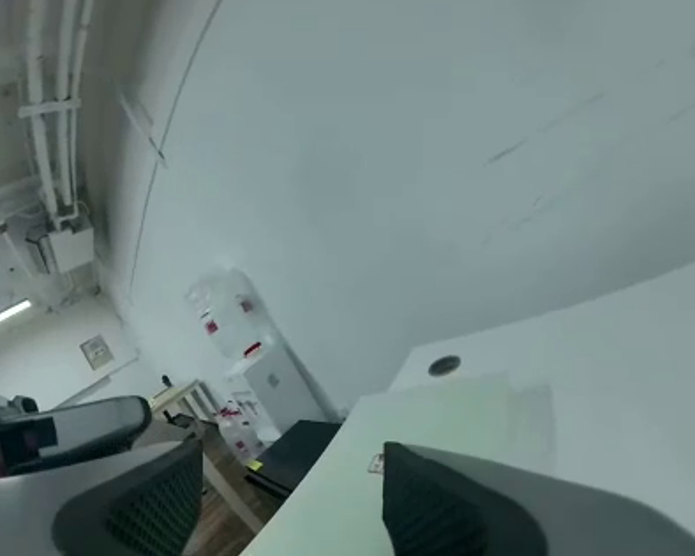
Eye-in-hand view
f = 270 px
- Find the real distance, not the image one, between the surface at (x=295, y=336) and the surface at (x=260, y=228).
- 52.5cm
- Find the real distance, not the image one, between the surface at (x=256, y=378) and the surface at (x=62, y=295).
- 469.9cm
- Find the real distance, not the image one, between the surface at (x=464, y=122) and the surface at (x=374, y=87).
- 24.9cm
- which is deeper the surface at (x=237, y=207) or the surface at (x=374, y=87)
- The surface at (x=237, y=207)
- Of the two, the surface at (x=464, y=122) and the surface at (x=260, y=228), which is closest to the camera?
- The surface at (x=464, y=122)
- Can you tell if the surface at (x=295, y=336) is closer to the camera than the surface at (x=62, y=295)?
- Yep
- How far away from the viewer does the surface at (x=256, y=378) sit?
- 111.7cm
